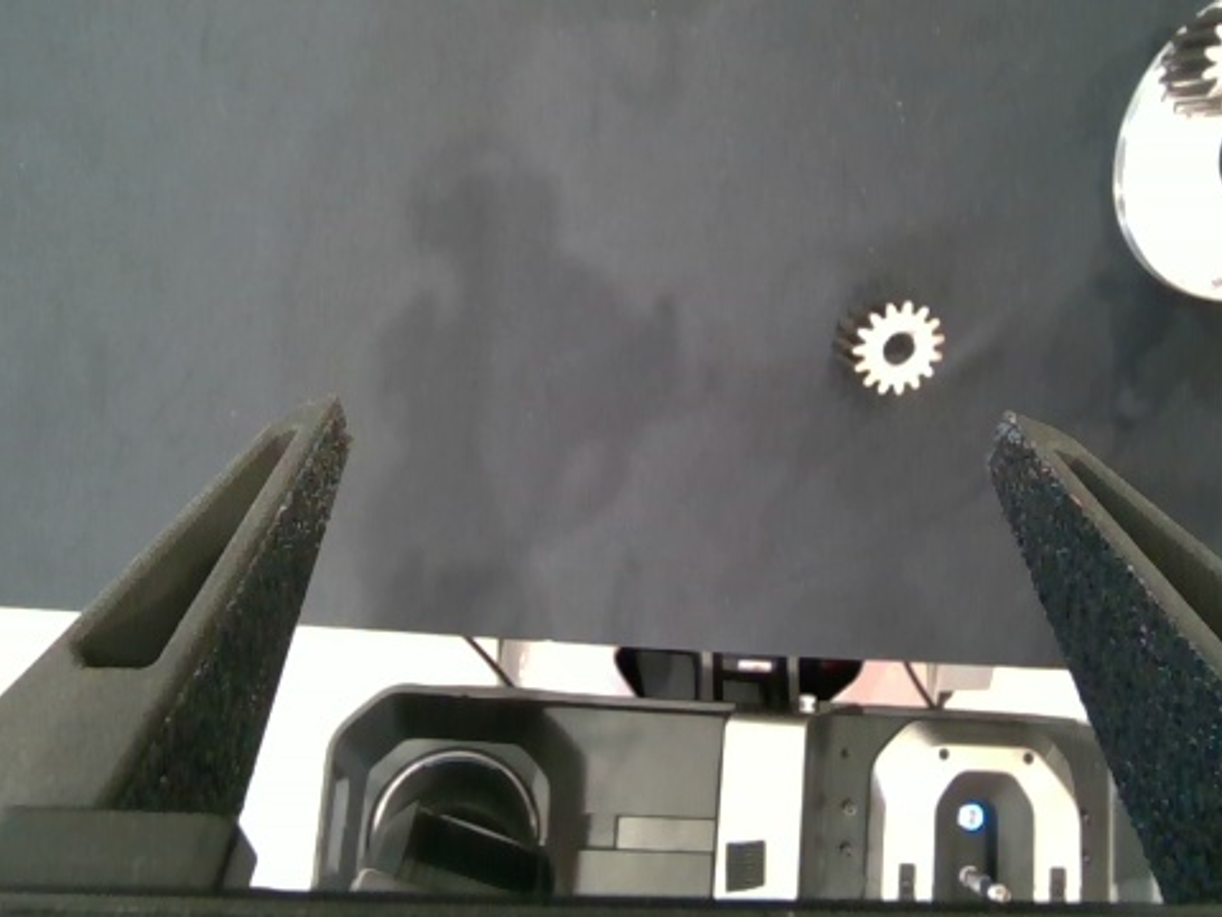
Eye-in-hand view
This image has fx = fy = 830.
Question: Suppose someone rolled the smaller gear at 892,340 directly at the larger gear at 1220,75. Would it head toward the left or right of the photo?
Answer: Right

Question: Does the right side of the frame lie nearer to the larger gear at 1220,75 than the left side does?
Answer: Yes

